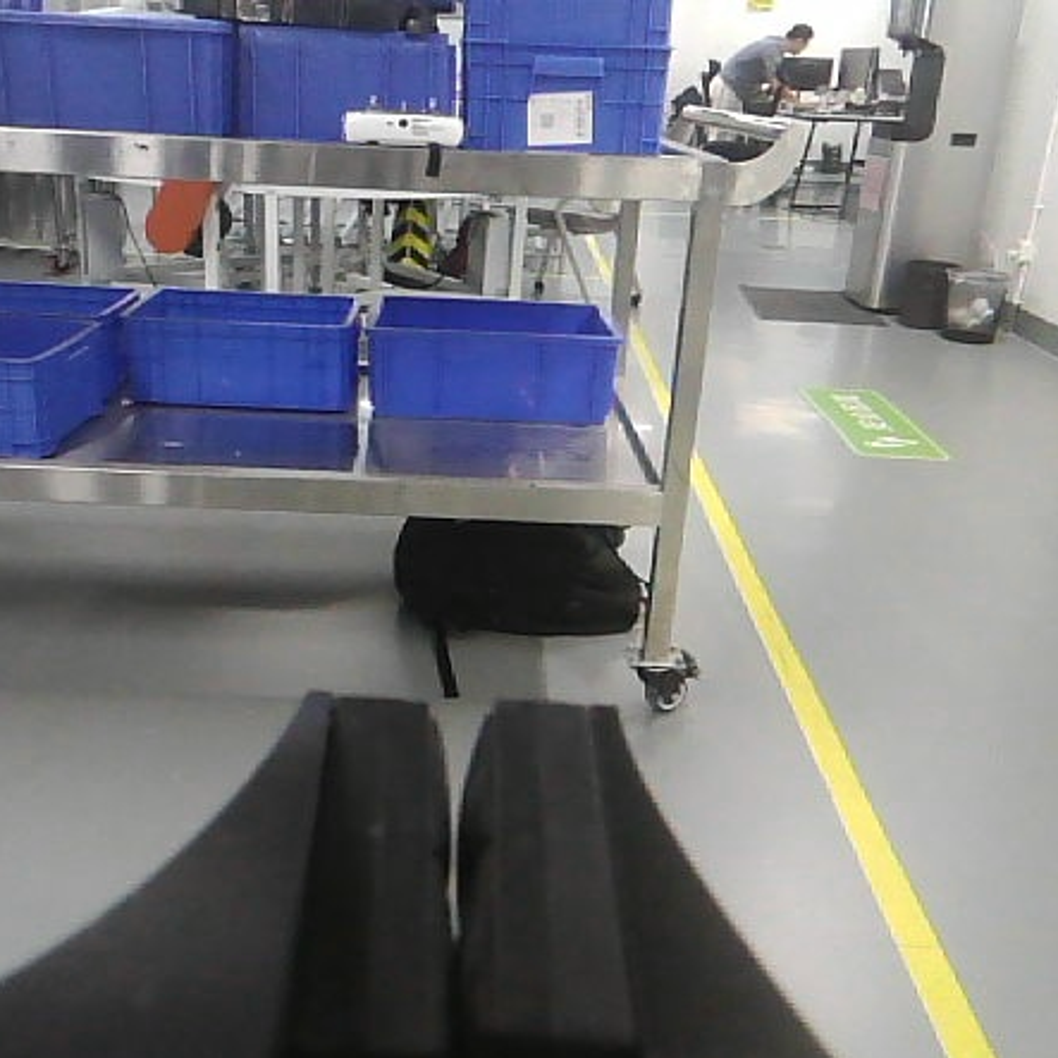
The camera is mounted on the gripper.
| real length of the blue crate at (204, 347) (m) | 0.42 |
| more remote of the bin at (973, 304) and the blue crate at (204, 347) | bin |
